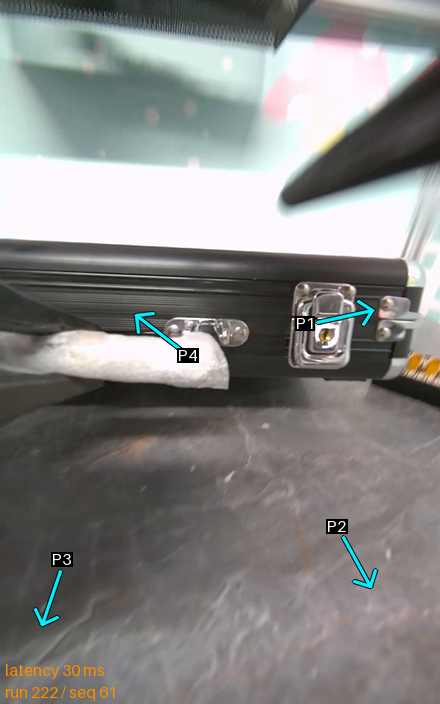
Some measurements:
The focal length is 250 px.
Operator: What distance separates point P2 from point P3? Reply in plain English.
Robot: The vector from point P2 to point P3 has a length of 11.2 cm.
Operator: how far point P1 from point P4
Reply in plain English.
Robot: Measured point to point, point P1 and point P4 are 10.3 cm apart.
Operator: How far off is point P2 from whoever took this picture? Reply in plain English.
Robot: Point P2 lies at roughly 9.7 cm from the camera.
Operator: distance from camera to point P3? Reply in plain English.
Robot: The depth of point P3 is 8.3 cm.
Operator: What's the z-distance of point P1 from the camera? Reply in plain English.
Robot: The camera is separated from point P1 by 11.7 cm.
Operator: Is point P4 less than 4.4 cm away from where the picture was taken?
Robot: Nope
